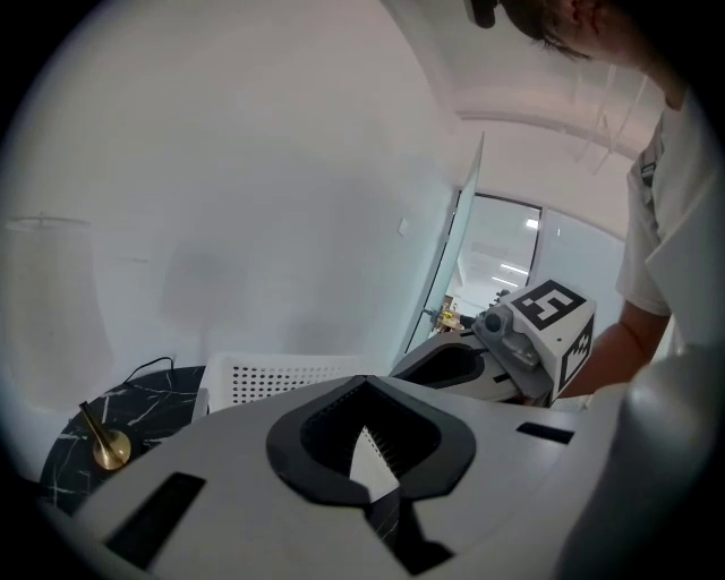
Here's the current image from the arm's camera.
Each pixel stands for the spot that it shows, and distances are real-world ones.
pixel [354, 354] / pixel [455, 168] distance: 198.0cm
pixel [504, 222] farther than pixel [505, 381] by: 135.9cm
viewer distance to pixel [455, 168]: 140.9cm
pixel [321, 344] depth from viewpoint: 76.7cm
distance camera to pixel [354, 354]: 101.9cm
